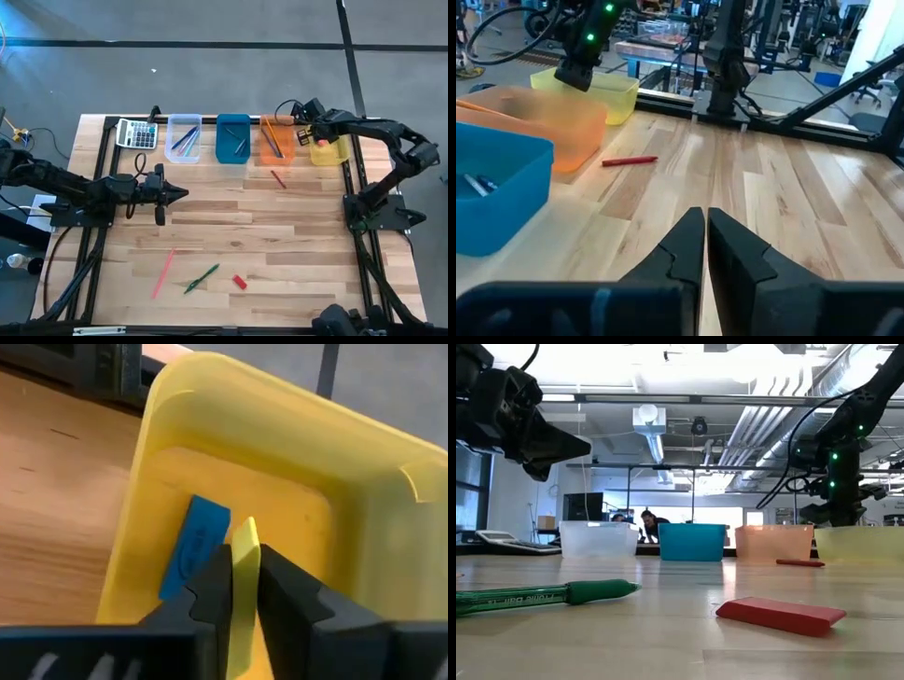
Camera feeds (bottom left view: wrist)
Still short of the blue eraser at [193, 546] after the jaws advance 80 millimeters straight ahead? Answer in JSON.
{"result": false}
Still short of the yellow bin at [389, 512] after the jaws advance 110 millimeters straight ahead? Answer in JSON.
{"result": false}
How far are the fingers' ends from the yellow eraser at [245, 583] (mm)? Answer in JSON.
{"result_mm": 15}
